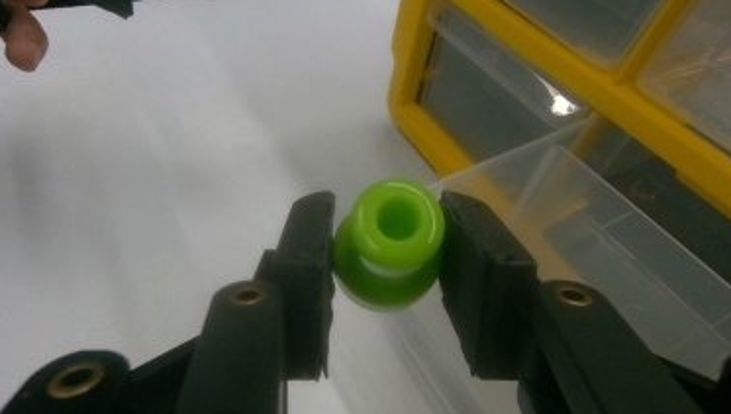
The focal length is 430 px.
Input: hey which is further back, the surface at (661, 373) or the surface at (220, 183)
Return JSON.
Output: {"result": "surface at (220, 183)"}
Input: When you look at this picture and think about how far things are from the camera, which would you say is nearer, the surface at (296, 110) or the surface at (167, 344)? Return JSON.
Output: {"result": "surface at (167, 344)"}
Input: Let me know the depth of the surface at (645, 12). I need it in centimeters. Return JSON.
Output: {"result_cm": 17.2}
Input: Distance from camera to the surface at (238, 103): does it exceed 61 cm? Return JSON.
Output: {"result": false}
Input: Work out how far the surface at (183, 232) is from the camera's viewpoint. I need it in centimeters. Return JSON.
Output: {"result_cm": 24.5}
